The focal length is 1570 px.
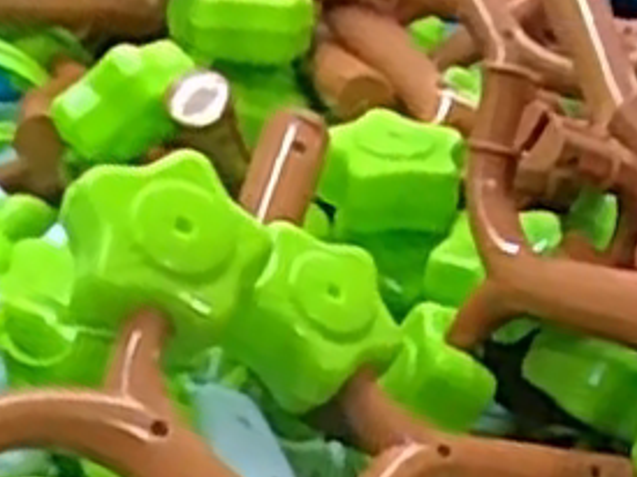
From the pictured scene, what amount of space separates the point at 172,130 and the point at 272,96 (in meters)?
0.081

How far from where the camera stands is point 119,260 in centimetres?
52.5

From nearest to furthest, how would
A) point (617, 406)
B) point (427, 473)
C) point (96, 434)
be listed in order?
point (96, 434) → point (427, 473) → point (617, 406)

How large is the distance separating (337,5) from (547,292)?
227 mm

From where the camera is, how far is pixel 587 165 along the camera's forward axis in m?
0.642

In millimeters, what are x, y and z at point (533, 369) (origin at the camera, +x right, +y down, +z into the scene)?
(93, 57, 672)

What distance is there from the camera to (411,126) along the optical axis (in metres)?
0.711

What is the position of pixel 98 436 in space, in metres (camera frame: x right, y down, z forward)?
(-0.068, 0.062, 0.505)

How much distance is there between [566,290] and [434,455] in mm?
83

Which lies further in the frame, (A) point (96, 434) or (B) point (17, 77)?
(B) point (17, 77)

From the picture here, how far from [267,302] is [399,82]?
8.90 inches

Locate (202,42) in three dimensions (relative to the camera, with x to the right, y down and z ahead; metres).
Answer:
(-0.052, -0.090, 0.741)

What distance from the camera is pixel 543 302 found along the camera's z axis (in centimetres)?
62.2

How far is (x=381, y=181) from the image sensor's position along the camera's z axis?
0.684m

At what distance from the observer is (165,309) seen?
0.533 m

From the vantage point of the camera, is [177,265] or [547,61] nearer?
[177,265]

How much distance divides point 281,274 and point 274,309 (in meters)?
0.026

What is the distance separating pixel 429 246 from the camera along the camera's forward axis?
28.00 inches

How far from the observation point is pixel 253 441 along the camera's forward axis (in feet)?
1.914

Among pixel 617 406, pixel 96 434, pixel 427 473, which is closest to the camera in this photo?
pixel 96 434

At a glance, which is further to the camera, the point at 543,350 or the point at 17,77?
the point at 17,77

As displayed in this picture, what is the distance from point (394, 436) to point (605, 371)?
0.337 feet

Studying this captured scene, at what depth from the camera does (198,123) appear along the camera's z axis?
27.92 inches
